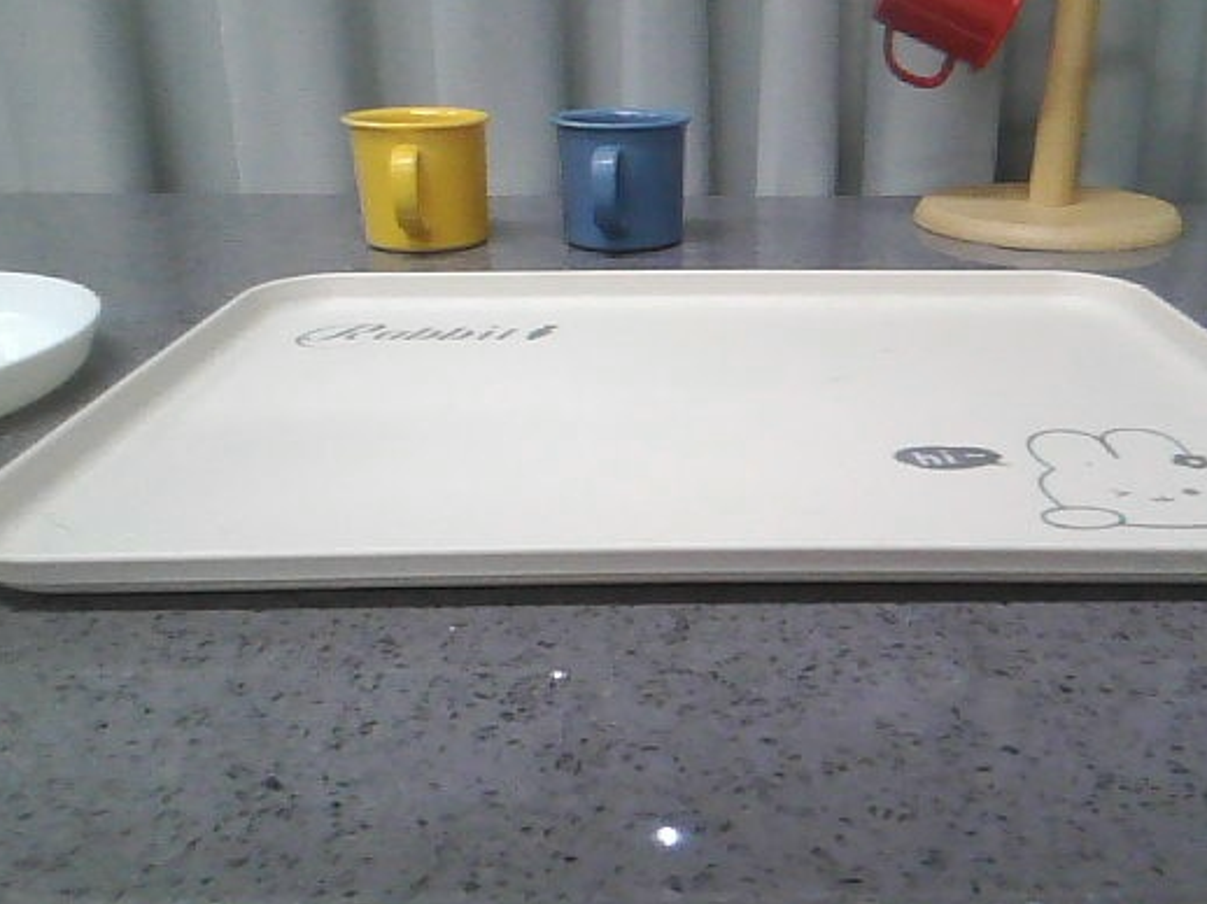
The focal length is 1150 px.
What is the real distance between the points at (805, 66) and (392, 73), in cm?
29.8
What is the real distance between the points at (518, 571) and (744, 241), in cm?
62.0
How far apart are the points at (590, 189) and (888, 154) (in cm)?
26.7
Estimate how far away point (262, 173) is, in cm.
77.2
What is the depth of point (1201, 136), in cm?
82.4
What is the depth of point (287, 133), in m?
0.761
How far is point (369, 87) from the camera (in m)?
0.802
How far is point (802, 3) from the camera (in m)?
0.726
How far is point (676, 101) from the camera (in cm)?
75.0
